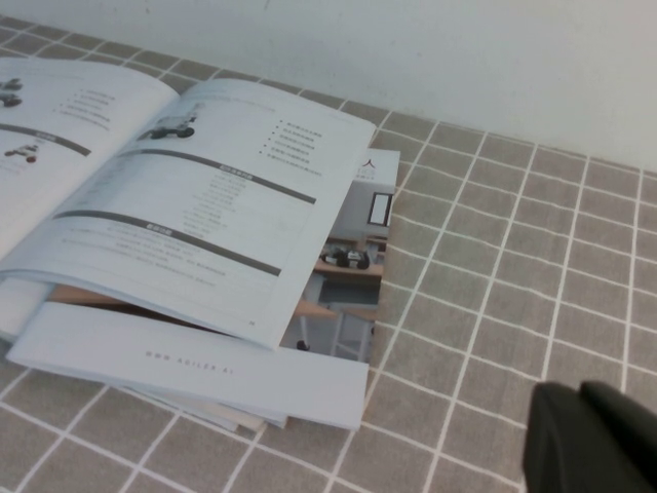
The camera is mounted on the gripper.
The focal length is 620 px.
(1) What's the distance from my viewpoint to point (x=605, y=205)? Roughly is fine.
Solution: Close to 56 cm.
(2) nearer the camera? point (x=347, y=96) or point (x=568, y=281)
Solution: The nearer one is point (x=568, y=281).
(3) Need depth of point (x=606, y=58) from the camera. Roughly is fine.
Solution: I'd say 55 cm.
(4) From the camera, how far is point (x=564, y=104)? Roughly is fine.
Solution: Around 60 cm.
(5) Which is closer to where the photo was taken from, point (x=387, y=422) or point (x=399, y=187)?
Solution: Going with point (x=387, y=422).
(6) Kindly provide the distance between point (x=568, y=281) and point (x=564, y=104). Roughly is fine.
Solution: I get 20 cm.
